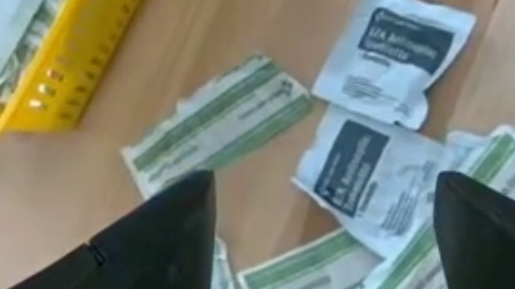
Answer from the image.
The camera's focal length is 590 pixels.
Operator: After a quarter turn clockwise of the image, which of the green-and-white strip seen at (255,100) or the white square packet seen at (404,35) lies closer to the right edge?
Robot: the white square packet
Operator: Would it be wrong to deny that the green-striped strip seen at (312,257) is to the left of the white square packet seen at (404,35), from the camera's perspective?
Robot: yes
Operator: Facing the camera, which way do I nudge the green-and-white strip seen at (255,100) so it gets nearer the white square packet seen at (404,35), my right or left?
Robot: left
Operator: With y measured upward from the image's bottom edge, is the y of the green-and-white strip seen at (255,100) greater than the y of the white square packet seen at (404,35)?
Robot: no
